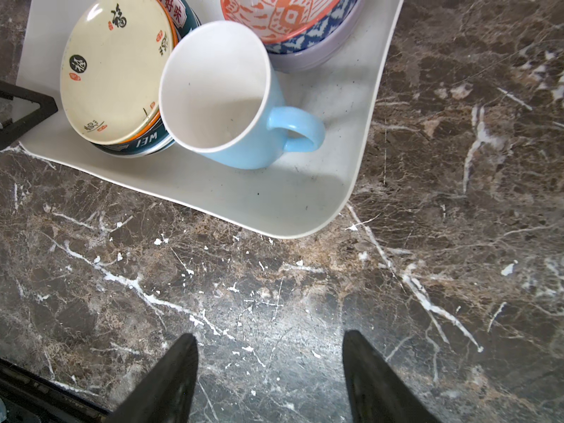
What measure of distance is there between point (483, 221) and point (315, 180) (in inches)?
5.74

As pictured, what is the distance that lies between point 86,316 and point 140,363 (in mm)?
102

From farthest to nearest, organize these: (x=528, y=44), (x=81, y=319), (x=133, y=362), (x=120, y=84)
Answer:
(x=81, y=319) → (x=133, y=362) → (x=120, y=84) → (x=528, y=44)

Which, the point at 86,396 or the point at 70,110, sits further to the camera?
the point at 86,396

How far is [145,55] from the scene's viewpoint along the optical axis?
0.246m

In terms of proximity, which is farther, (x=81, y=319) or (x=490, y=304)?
(x=81, y=319)

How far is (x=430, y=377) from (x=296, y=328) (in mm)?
123

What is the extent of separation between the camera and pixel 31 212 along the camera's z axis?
342 mm

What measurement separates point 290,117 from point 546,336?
25.9 centimetres

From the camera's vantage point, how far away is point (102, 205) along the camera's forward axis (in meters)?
0.308

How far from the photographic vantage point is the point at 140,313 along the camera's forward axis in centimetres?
29.3

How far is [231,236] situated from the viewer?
0.264m

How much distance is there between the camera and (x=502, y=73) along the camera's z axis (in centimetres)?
20.8

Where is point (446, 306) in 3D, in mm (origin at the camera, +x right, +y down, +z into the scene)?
(144, 78, 216)

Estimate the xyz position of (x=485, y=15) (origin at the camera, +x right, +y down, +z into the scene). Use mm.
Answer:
(175, -159, 211)

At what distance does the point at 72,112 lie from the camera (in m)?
0.255

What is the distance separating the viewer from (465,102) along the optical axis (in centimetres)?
21.4
